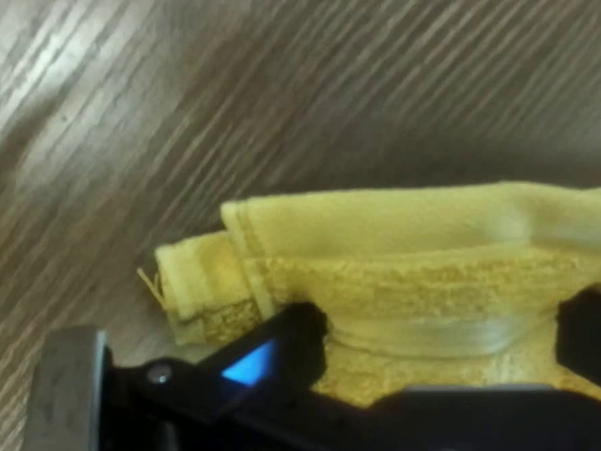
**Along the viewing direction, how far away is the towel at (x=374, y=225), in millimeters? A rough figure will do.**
124 millimeters.

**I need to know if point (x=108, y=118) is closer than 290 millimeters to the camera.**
Yep.

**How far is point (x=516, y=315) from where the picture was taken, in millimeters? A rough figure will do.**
131 millimeters.

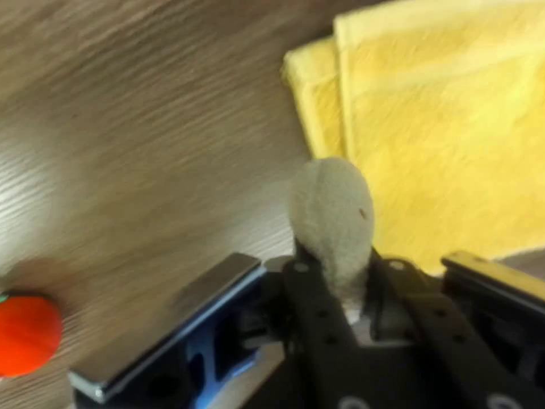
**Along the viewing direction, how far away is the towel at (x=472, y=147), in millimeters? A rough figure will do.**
253 millimeters.

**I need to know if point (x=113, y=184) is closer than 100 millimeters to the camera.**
Nope.

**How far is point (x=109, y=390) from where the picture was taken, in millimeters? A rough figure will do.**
79 millimeters.

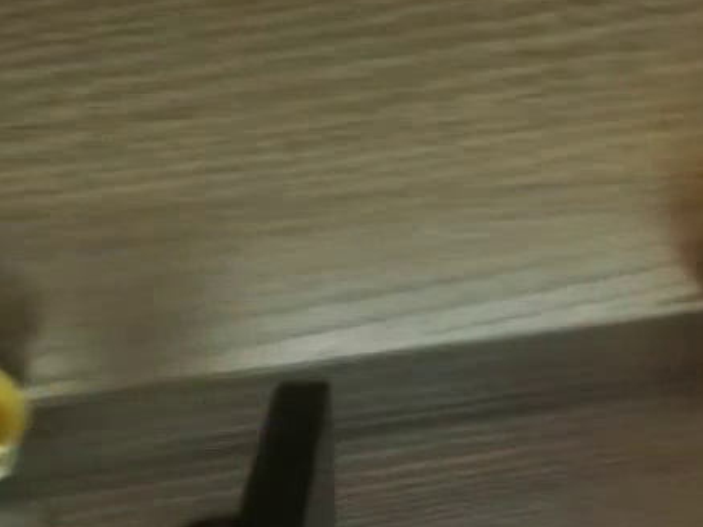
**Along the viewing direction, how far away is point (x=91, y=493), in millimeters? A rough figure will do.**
272 millimeters.

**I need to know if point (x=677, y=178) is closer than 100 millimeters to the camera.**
Nope.

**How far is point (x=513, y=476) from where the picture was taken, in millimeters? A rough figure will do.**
282 millimeters.

